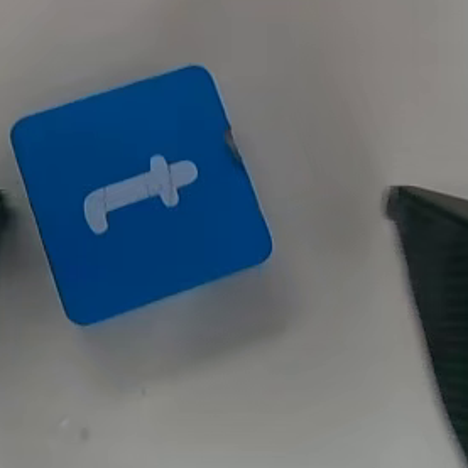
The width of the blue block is 3cm.
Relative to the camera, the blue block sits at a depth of 9cm.
